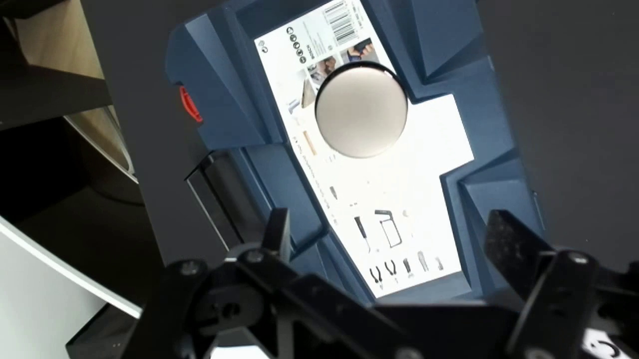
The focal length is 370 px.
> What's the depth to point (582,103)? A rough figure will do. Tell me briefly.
I'd estimate 40 centimeters.
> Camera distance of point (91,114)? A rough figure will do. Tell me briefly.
Around 114 centimeters.
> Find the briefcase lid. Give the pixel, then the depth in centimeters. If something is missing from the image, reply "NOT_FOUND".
(224,85), 34 centimeters
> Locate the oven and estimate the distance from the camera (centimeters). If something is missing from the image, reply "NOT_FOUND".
NOT_FOUND
